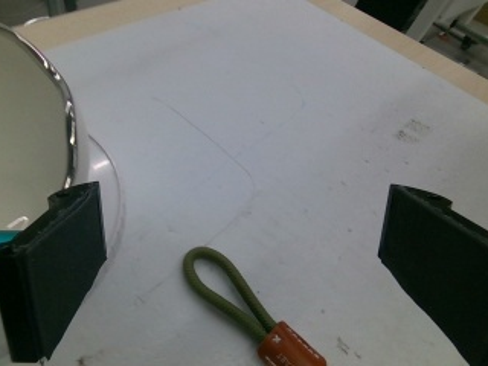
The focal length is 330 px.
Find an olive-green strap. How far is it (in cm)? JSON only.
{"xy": [256, 328], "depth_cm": 18.4}
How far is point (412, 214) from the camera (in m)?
0.083
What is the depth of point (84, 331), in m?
0.174
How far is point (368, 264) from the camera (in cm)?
23.1
